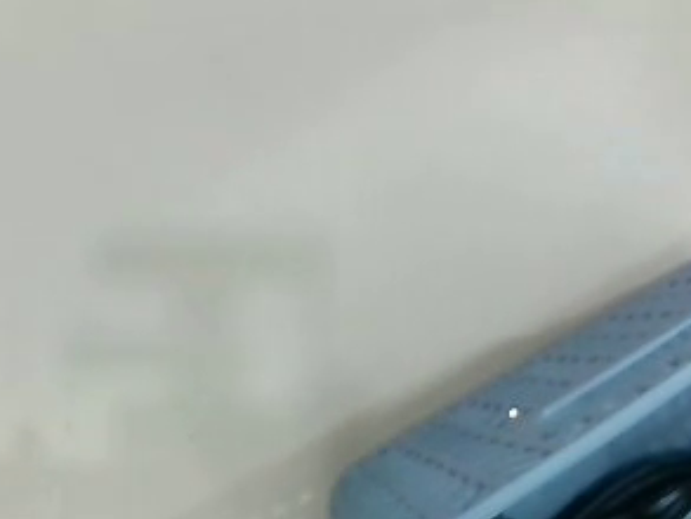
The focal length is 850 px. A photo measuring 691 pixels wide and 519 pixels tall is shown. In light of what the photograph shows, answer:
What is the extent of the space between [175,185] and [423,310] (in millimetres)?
102

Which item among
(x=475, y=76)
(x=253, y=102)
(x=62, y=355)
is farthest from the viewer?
(x=475, y=76)

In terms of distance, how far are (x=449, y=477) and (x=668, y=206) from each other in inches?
7.08

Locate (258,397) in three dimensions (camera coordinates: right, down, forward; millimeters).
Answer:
(-31, 50, 306)

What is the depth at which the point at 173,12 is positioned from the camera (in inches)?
12.14

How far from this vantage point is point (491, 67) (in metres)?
0.335

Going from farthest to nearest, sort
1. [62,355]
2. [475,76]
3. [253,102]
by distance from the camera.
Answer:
[475,76]
[253,102]
[62,355]

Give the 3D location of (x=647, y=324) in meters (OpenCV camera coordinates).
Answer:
(0.105, 0.020, 0.285)

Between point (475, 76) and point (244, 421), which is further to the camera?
point (475, 76)

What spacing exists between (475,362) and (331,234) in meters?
0.073

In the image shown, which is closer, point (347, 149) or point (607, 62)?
point (347, 149)

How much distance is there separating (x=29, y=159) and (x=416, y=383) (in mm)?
164

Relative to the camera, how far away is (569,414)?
0.745 ft

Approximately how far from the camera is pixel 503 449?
0.745 ft

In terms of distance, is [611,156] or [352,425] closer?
[352,425]

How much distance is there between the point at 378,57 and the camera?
0.324 meters

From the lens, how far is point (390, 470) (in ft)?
0.912

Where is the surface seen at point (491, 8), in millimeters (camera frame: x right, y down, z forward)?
(60, -102, 337)

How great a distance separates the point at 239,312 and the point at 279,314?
1.5cm

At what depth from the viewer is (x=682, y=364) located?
0.211 metres

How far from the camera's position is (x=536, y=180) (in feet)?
1.102

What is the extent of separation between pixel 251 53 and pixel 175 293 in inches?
3.69

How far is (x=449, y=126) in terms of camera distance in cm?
32.9
